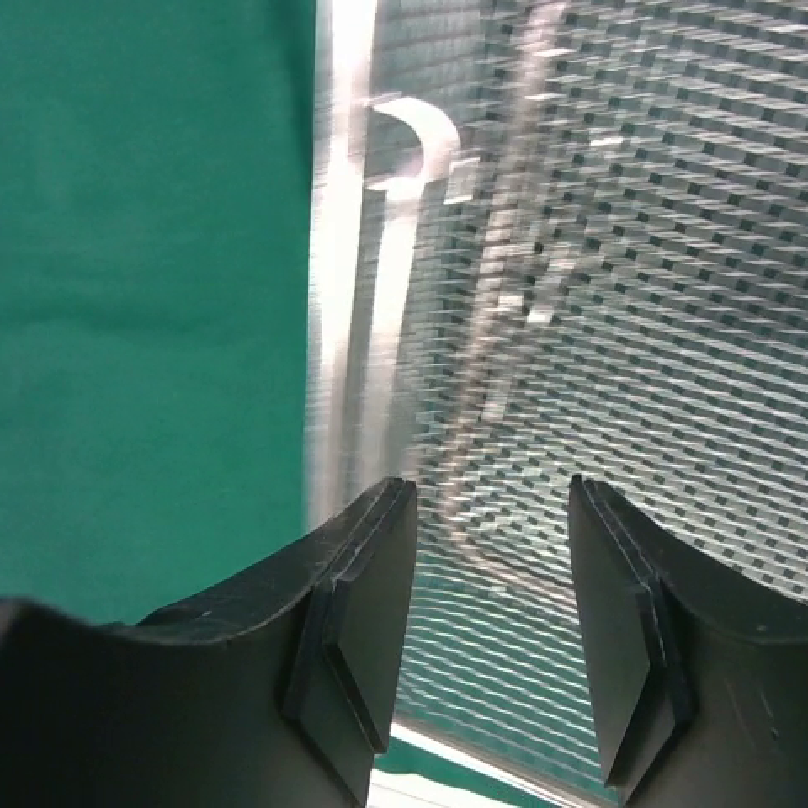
**does the gripper's pointing line pass within 5 cm of the green cloth @ x=135, y=150
Yes or no?**
No.

**Tell me the distance from the camera to the green cloth @ x=135, y=150. Report lengths in centimeters.**
The depth is 21.1 cm.

